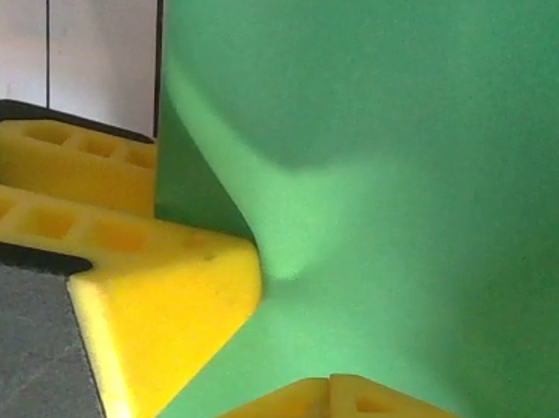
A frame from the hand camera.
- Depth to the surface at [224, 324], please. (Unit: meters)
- Depth: 0.117 meters.
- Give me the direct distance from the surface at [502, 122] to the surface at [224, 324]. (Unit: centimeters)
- Looks like 6.4 centimeters.
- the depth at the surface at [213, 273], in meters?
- 0.111 meters or so.
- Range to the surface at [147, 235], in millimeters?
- About 111 millimeters from the camera.
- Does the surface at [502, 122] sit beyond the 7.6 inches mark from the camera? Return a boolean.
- false
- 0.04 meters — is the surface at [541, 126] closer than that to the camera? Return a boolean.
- false
